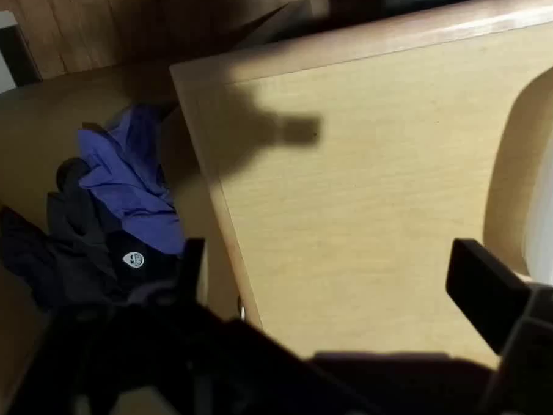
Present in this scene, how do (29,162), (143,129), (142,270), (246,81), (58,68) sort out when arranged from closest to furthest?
(246,81), (143,129), (142,270), (29,162), (58,68)

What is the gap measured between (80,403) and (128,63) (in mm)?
1245

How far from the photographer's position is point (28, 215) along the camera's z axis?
3.043ft

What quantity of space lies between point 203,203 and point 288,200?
0.115 metres

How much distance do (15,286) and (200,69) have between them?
77.9cm

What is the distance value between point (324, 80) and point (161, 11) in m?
0.866

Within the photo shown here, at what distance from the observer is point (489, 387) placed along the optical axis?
8.0 cm

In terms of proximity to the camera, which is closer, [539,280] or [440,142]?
[539,280]

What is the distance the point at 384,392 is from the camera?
88 mm

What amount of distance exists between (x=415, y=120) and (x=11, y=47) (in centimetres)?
117.1

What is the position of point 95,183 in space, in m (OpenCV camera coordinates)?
(-0.301, -0.040, 0.721)

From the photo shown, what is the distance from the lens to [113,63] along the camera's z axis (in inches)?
47.16

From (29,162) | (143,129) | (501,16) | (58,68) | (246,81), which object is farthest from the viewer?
(58,68)

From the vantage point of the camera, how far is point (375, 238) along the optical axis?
0.504 meters

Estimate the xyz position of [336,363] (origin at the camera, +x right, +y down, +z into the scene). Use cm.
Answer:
(1.3, 3.4, 9.8)

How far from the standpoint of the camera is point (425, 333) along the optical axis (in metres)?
0.564

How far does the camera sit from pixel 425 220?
48.6cm

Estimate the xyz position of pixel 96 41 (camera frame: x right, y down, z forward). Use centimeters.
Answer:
(-48.8, -45.0, 118.0)

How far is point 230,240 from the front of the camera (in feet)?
1.756

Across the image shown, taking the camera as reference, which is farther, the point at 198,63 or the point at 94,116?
the point at 94,116

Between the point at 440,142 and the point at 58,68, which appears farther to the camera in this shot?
the point at 58,68

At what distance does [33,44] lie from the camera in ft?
3.951

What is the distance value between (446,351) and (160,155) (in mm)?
436
